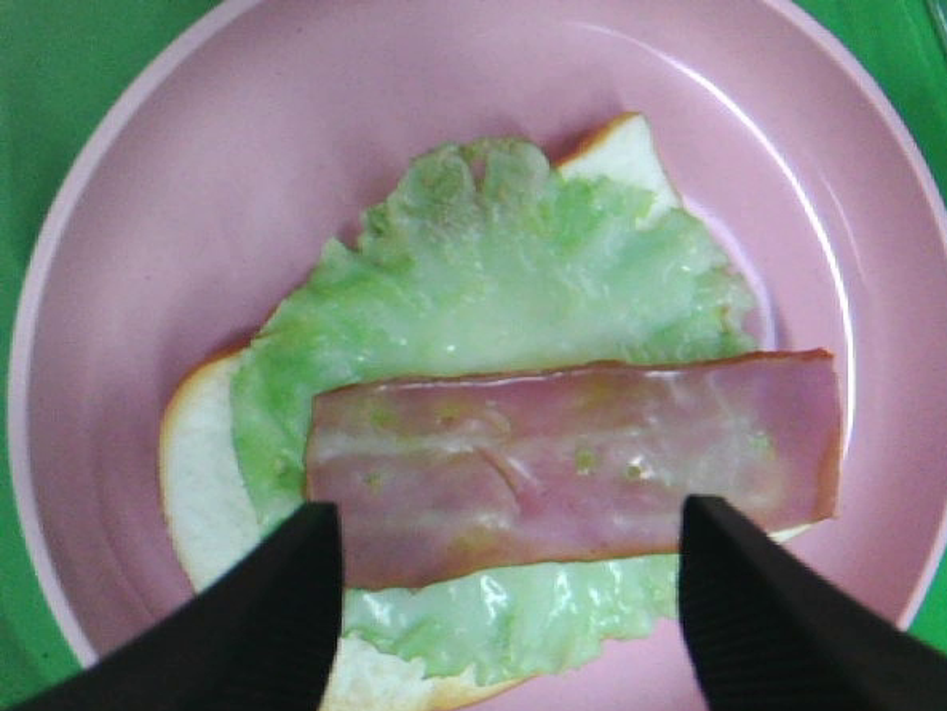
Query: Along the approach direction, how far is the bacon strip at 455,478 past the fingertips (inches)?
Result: approx. 1.8 inches
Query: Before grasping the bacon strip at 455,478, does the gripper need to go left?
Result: yes
